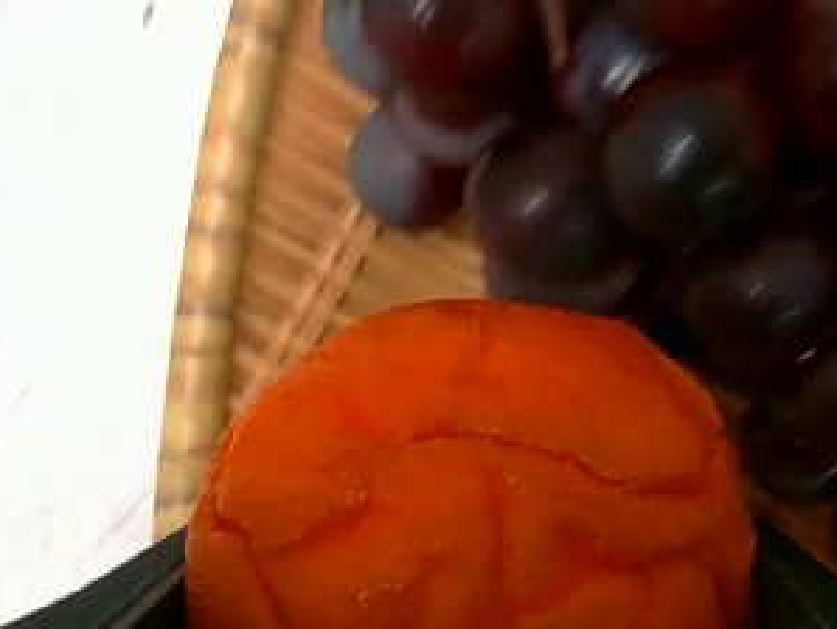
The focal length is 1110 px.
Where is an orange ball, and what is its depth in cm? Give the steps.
Pixel: (467, 588)
Edges: (189, 596), (751, 596)
Apparent span = 751 − 189 = 562 px
True span ≈ 5.7 cm
Distance = focal length × true span ÷ apparent span = 1110 × 5.7 ÷ 562 = 11.3 cm
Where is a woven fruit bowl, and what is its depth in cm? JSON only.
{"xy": [226, 265], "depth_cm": 17.3}
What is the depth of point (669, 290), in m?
0.14
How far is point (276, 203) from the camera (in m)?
0.18
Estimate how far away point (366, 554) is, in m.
0.10
